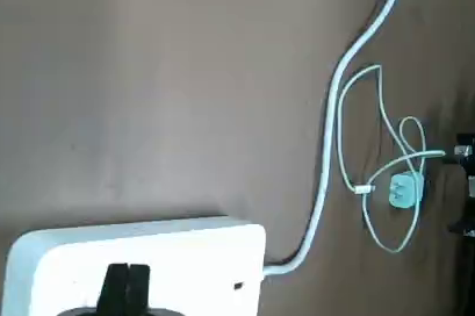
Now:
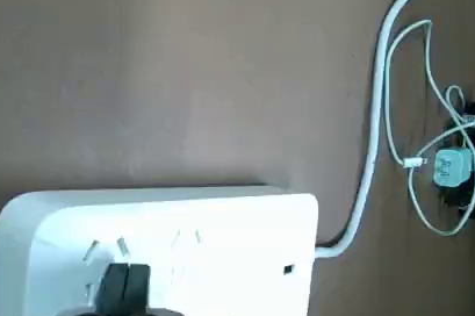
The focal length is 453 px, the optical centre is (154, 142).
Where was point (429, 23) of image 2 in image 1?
[379, 68]
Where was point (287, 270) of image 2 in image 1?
[237, 286]
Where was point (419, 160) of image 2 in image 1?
[369, 188]
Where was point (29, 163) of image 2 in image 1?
[34, 208]
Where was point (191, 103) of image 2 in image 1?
[161, 153]
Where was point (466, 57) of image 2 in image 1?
[419, 91]
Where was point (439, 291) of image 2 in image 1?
[393, 301]
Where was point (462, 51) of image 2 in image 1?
[415, 86]
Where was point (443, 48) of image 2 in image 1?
[395, 85]
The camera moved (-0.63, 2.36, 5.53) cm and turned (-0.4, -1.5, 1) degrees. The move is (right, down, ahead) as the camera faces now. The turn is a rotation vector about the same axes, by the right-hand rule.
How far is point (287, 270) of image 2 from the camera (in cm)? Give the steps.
Same point in image 1: (237, 286)
Lens distortion: small
With the camera's turn undone = (237, 286) rotated by (0.4, 1.5, -1) degrees = (252, 282)
Parallax in x = 252 - 287 = -35 px
Pixels from centre = 252 - 154 = 98 px
Depth = (focal length * move right - pixels from centre * move ahead) / parallax = (453 * (-0.63) - 98 * 5.53) / (-35) = (-285.39 - 541.94) / (-35) = -827.33 / (-35) = 23.6 cm
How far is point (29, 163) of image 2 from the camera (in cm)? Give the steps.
Same point in image 1: (34, 208)
Lens distortion: small
With the camera's turn undone = (34, 208) rotated by (0.4, 1.5, -1) degrees = (48, 206)
Parallax in y = 206 - 163 = 43 px
Pixels from centre = 206 - 142 = 64 px
Depth = (focal length * move down - pixels from centre * move ahead) / parallax = (453 * 2.36 - 64 * 5.53) / 43 = (1069.08 - 353.92) / 43 = 715.16 / 43 = 16.6 cm
